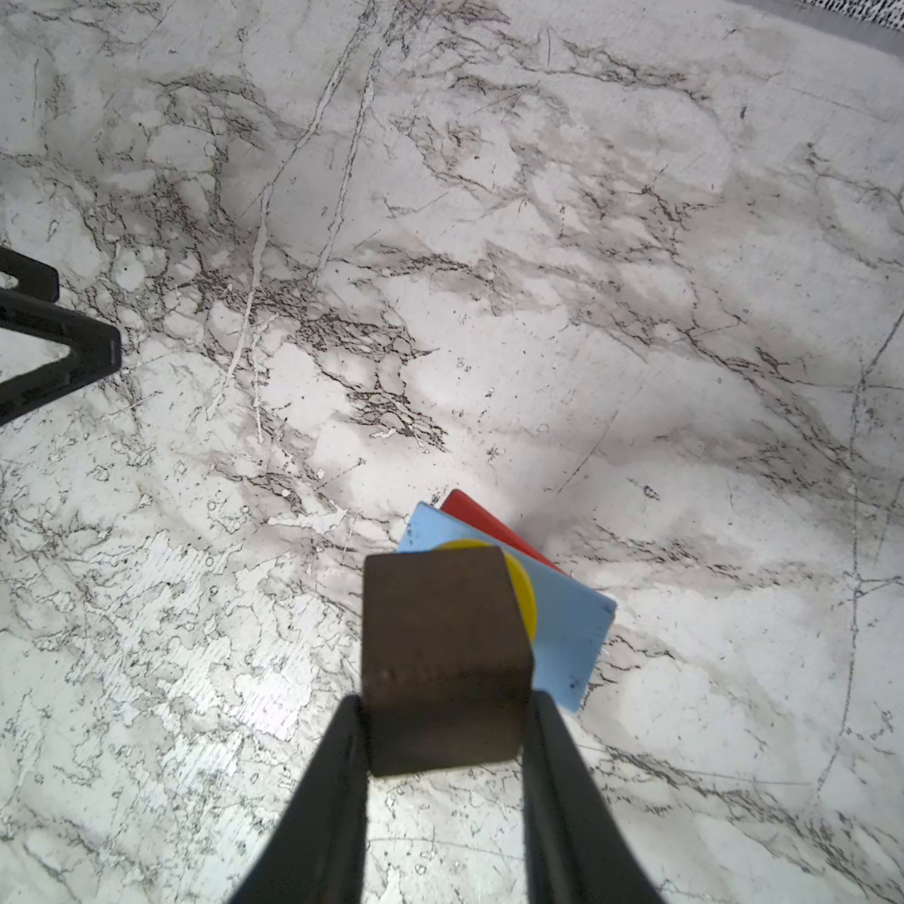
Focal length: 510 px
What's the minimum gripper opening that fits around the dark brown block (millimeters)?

30 millimeters

